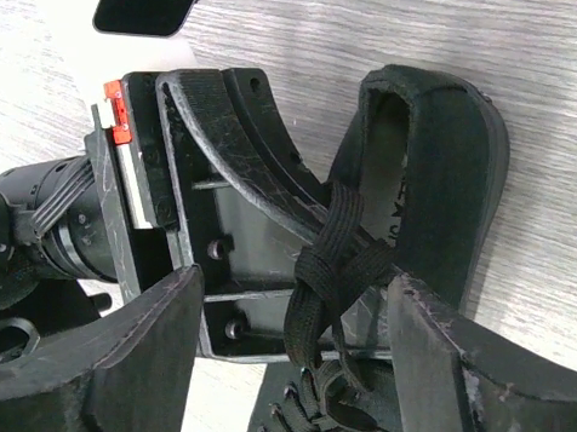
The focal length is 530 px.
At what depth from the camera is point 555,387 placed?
0.211ft

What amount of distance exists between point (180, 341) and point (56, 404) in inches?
2.51

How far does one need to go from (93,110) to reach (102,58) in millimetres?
19

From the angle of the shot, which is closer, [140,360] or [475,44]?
[140,360]

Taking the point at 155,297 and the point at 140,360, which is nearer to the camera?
the point at 140,360

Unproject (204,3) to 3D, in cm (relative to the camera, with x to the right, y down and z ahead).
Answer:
(-4.8, -12.2, 30.2)

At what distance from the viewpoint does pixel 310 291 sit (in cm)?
15.6

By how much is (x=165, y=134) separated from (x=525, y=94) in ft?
0.479

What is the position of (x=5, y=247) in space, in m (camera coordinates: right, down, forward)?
(-0.110, 0.012, 0.206)

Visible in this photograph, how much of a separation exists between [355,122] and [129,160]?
80 millimetres

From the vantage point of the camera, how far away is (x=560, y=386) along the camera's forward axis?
0.215ft

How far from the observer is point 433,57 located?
9.18 inches

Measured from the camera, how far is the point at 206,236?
18.1cm

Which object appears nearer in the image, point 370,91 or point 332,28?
point 370,91

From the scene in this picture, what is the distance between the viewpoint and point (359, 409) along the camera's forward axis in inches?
8.59

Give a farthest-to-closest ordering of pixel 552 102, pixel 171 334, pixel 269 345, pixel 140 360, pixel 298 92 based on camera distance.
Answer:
1. pixel 298 92
2. pixel 552 102
3. pixel 269 345
4. pixel 171 334
5. pixel 140 360

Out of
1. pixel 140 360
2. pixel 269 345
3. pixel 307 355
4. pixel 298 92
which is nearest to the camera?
pixel 140 360

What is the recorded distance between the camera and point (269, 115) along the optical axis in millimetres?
197

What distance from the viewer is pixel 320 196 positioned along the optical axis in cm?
18.5

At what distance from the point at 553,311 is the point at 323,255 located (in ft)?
0.399

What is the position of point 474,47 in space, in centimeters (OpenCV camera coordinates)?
(8.0, -7.2, 22.3)

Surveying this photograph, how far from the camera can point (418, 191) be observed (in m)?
0.183
